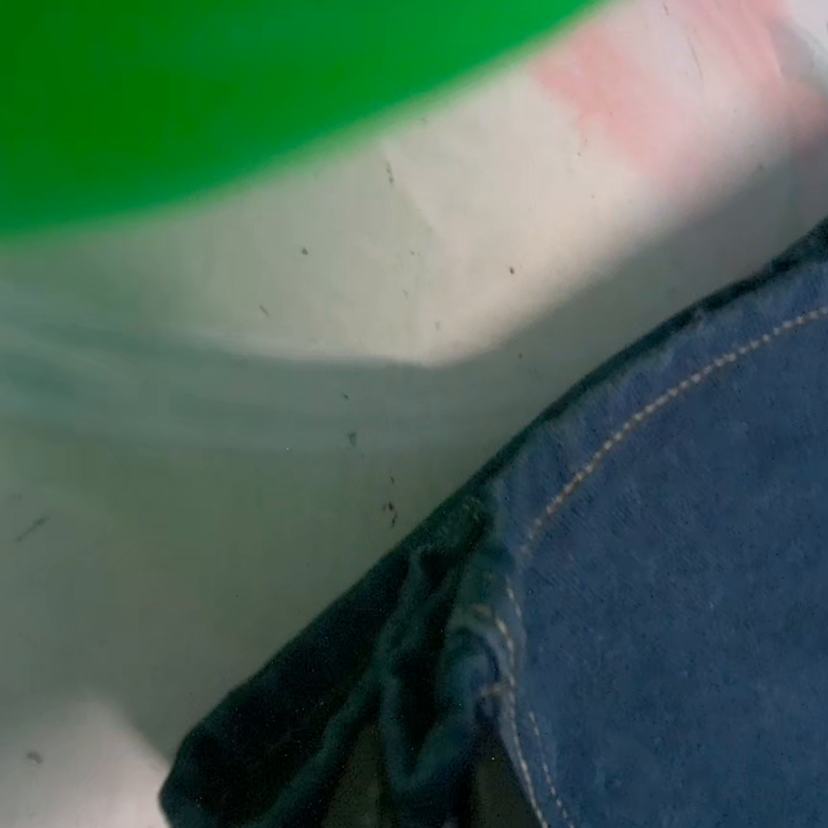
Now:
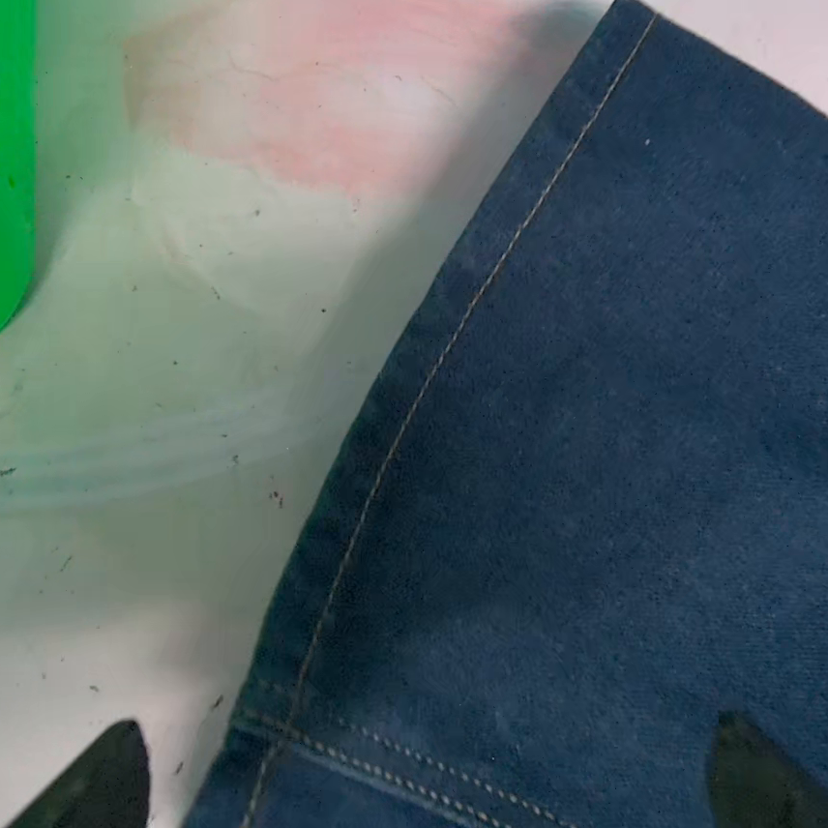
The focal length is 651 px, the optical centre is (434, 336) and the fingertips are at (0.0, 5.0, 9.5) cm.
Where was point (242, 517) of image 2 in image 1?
[334, 527]
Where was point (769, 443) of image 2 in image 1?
out of view
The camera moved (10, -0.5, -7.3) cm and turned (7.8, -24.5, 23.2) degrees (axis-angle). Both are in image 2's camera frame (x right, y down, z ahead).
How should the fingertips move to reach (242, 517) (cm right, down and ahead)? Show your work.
Match in image 1: (334, 527)
Lens distortion: small
Without the rotation = (334, 527) rotated by (-7.8, 24.5, -23.2) degrees = (727, 607)
Parallax in x = 727 − 242 = 485 px
Pixels from centre = 727 − 434 = 293 px
Depth = (focal length × move right − pixels from centre × move ahead) ÷ parallax = (651 × 10 − 293 × (-7.3)) ÷ 485 = (6510 − (-2138.9)) ÷ 485 = 8648.9 ÷ 485 = 17.8 cm
Right of the camera ≈ -5.2 cm
Down from the camera ≈ 4.6 cm
From the fingertips = (right, down, depth) − fingertips = (-5.2, 4.6, 17.8) − (0.0, 5.0, 9.5) = (-5.2, -0.4, 8.3) cm
Between the fingers? no
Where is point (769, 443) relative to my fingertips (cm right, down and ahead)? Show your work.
Match in image 1: out of view, so can't triangulate
Estimated depth ≈ 16.9 cm
Right of the camera ≈ 8.7 cm
Down from the camera ≈ 2.6 cm
From the fingertips = (right, down, depth) − fingertips = (8.7, 2.6, 16.9) − (0.0, 5.0, 9.5) = (8.7, -2.4, 7.4) cm
Between the fingers? no
